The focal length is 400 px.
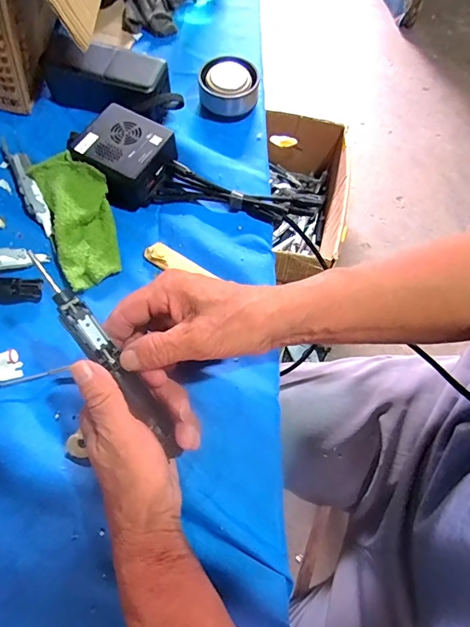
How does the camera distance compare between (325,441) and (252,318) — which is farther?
(325,441)

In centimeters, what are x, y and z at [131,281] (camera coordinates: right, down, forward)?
(-9.8, -3.0, 38.3)

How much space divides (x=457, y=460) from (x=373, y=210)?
0.973 meters

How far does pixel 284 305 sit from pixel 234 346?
1.80 inches

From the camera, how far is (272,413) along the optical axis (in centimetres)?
34.1

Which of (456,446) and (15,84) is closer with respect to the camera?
(456,446)

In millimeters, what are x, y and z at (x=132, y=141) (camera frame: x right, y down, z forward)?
(-98, -166, 389)

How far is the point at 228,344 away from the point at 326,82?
159.6 cm

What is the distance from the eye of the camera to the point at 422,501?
14.01 inches

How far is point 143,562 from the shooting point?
24.2 centimetres

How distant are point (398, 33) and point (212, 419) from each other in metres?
1.637

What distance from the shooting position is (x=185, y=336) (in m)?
0.264

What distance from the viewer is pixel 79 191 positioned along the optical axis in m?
0.387

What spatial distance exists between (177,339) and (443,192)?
1216 millimetres

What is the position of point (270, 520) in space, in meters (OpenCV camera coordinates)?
(0.027, 0.157, 0.308)

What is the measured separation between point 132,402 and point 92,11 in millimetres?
388

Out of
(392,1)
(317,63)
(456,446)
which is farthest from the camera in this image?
(317,63)

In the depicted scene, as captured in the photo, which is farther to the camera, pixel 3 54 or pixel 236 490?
pixel 3 54

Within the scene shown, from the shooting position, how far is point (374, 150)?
1251 millimetres

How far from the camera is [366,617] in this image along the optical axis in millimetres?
385

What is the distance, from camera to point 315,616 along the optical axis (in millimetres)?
422

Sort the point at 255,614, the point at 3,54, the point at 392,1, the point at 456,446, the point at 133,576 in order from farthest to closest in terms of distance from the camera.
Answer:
the point at 392,1 > the point at 3,54 > the point at 456,446 > the point at 255,614 > the point at 133,576

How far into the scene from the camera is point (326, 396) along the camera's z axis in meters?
0.448
